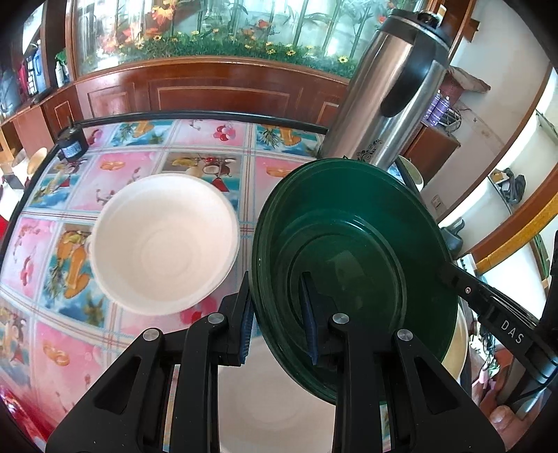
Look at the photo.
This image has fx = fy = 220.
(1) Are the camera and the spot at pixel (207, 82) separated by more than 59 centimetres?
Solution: yes
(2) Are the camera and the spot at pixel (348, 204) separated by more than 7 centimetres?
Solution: yes
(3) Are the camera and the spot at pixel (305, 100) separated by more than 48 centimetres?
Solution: yes
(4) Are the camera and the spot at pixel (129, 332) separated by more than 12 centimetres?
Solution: yes
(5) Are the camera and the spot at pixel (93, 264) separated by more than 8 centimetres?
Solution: yes
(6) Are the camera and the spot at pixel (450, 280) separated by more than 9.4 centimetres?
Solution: yes
